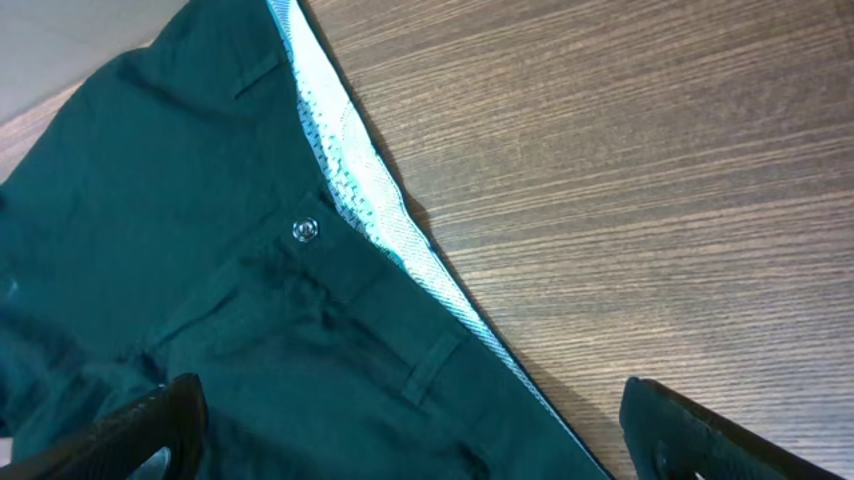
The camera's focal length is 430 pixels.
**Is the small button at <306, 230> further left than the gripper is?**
yep

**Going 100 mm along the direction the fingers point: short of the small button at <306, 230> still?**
yep

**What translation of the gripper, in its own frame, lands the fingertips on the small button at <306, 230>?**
left by 77 mm, down by 40 mm, forward by 185 mm

